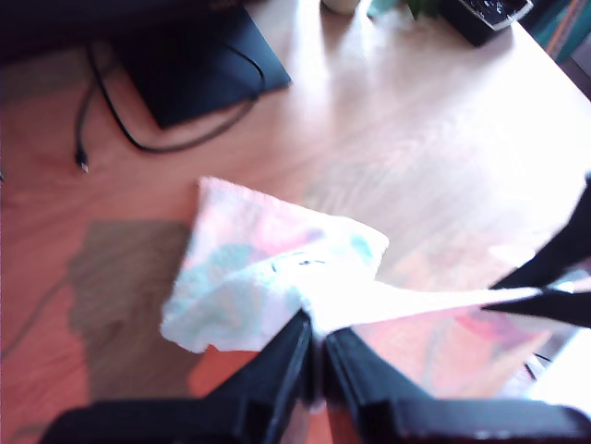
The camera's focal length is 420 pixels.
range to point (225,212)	457 millimetres
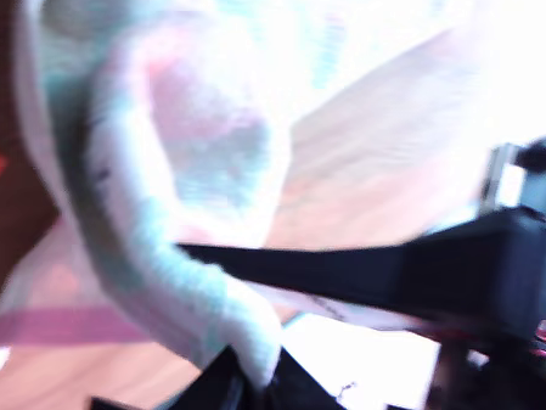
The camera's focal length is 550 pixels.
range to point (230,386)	101 millimetres
